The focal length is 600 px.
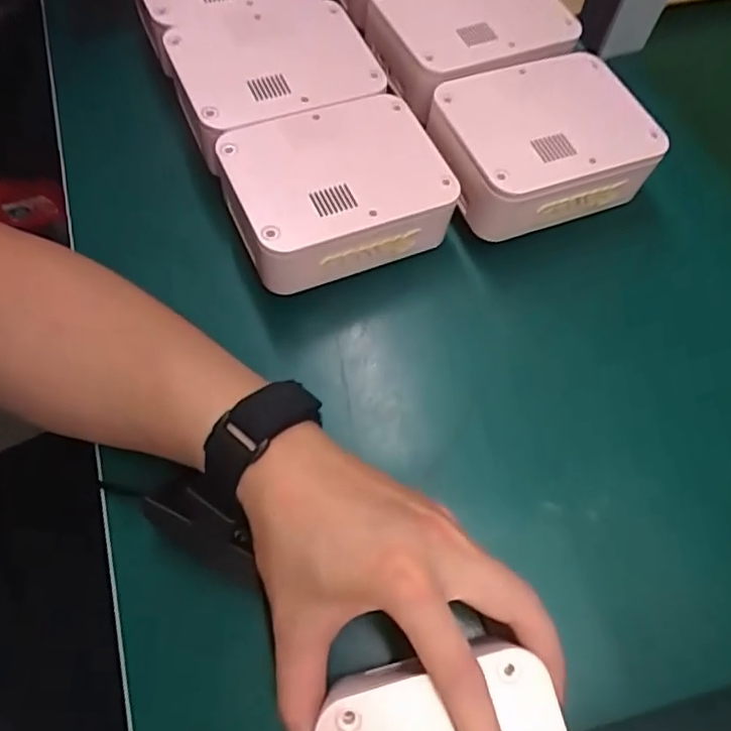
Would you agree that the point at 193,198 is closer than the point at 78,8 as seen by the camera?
Yes

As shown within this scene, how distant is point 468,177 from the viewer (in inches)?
14.29

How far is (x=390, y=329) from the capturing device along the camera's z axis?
1.475ft

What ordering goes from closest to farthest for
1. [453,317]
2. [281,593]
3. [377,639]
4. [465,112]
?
[281,593]
[377,639]
[465,112]
[453,317]

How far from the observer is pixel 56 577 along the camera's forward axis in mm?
412

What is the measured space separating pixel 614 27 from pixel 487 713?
0.445 meters

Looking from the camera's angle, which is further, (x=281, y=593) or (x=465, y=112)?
(x=465, y=112)

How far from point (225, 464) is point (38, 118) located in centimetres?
52.2

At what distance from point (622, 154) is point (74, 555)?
44.1cm

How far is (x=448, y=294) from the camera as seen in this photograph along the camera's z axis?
427mm

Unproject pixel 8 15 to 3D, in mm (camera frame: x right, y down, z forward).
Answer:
(-319, -313, 542)

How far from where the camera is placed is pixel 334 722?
0.235 meters

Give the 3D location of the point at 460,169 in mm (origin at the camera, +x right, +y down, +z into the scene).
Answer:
(58, -119, 368)

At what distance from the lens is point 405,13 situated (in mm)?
438

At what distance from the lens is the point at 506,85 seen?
1.277 ft

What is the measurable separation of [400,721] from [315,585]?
6.2 centimetres

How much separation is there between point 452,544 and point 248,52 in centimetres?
39.0

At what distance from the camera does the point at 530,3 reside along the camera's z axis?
428mm

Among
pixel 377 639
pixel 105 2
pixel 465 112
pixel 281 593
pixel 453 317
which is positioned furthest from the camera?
pixel 105 2

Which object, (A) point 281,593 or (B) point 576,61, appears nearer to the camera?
(A) point 281,593

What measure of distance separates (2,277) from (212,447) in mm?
138

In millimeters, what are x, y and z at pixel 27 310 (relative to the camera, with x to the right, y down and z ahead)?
(-165, -27, 296)

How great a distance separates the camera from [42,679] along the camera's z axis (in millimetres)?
400
